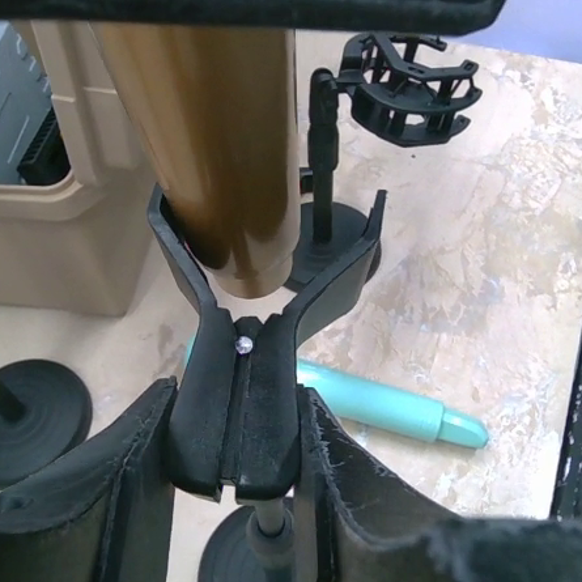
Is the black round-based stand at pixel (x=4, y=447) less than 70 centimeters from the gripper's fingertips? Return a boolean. True
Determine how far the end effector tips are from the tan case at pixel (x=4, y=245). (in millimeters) About 347 millimeters.
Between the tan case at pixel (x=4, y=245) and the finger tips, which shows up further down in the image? The finger tips.
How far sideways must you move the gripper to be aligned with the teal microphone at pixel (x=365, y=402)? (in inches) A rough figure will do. 3 inches to the right.
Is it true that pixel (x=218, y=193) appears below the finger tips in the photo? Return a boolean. False.
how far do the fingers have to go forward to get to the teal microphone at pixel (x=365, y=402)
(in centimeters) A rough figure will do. About 14 centimeters.
